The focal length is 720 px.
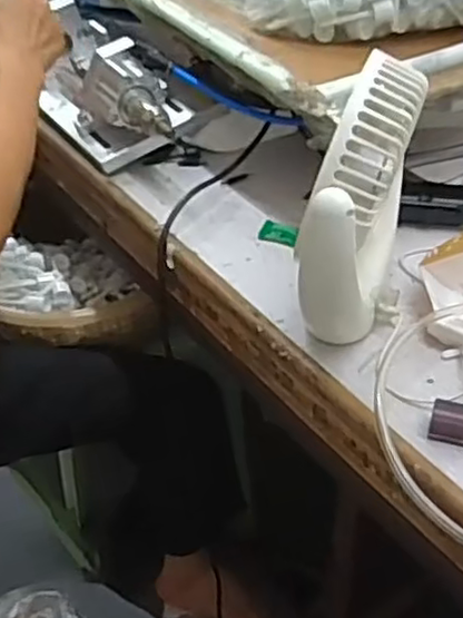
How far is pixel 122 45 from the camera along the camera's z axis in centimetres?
83.6

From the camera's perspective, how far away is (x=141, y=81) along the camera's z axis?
0.808 meters

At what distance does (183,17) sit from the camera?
2.715 ft

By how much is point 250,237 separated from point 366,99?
0.267 metres

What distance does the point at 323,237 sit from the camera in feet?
1.674

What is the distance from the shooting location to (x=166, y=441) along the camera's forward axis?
100.3 cm

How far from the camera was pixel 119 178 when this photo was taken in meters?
0.829

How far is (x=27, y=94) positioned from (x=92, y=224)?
16.1 centimetres

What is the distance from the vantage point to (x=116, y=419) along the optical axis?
926 mm

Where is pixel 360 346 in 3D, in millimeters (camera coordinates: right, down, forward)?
(114, 34, 617)

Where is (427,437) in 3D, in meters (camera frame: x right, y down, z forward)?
(0.152, 0.099, 0.529)

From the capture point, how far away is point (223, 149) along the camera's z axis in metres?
0.864

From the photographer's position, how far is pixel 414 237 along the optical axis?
2.422 feet

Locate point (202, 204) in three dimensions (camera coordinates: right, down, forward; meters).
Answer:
(-0.024, -0.106, 0.791)
